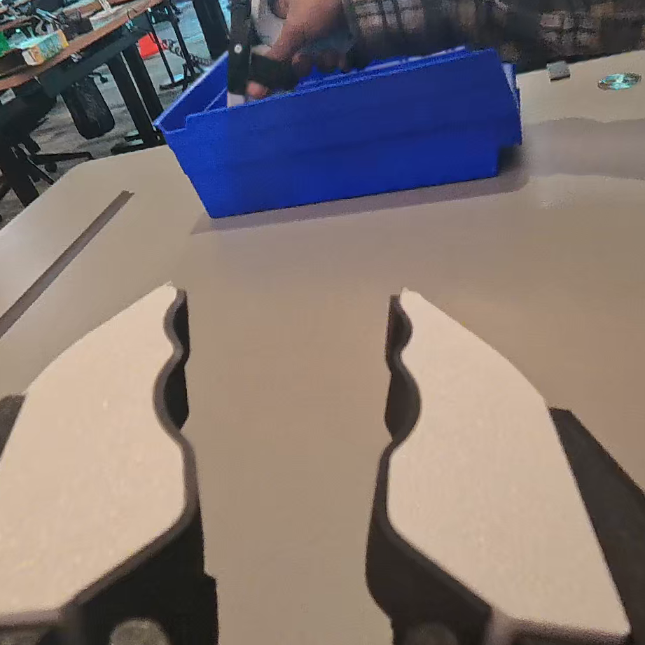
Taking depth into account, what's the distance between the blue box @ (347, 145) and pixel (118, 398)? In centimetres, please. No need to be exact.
Approximately 41 centimetres
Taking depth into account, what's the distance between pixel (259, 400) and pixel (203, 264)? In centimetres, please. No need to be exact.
Approximately 19 centimetres
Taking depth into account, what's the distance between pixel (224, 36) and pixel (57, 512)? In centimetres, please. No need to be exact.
Approximately 456 centimetres
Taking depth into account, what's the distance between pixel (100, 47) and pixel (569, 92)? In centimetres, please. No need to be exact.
Approximately 254 centimetres
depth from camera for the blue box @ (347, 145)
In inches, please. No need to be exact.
Approximately 18 inches
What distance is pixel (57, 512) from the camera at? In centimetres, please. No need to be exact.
Approximately 7 centimetres
